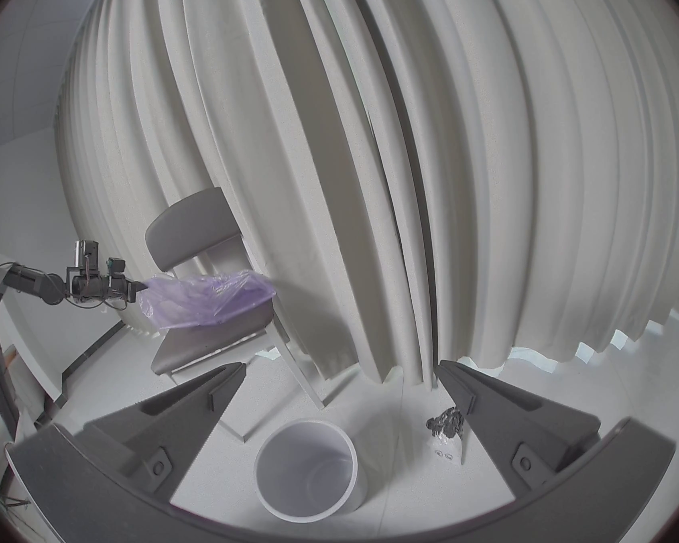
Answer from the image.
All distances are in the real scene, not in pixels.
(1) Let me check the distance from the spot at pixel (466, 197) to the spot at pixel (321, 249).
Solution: Looks like 39.7 cm.
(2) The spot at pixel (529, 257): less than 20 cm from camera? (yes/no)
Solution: No.
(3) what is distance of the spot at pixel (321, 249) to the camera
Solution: Around 58.3 cm.
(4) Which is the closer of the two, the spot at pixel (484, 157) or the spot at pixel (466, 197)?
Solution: The nearer one is the spot at pixel (484, 157).
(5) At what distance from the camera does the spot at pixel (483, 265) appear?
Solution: Approximately 45.1 cm.
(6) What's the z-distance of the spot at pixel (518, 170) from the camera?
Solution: 30.2 cm or so.
